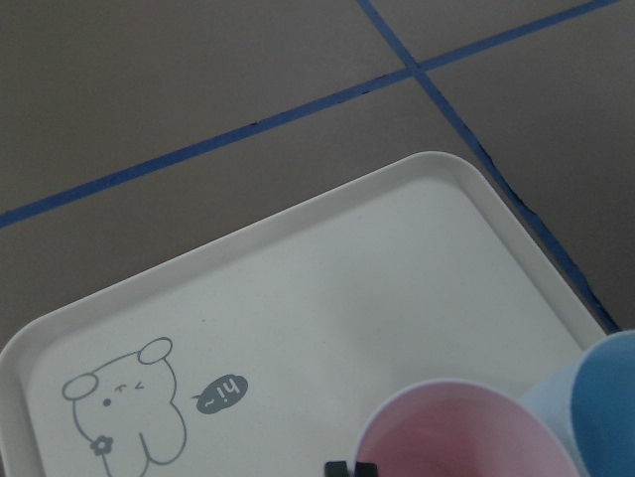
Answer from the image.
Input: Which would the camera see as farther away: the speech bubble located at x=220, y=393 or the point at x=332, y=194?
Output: point at x=332, y=194
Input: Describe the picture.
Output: A pink cup and a blue cup are at the lower right by a white tray with a winking cartoon animal on it, on a brownish tiled surface with blue lines.
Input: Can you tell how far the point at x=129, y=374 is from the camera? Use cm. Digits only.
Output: 24.9
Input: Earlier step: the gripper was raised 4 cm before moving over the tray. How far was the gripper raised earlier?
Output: 4 cm
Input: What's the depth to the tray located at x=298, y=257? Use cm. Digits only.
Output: 28.4
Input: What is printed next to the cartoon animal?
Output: A dark speech bubble is printed next to the cartoon animal.
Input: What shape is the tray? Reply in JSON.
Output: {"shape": "rounded rectangle"}
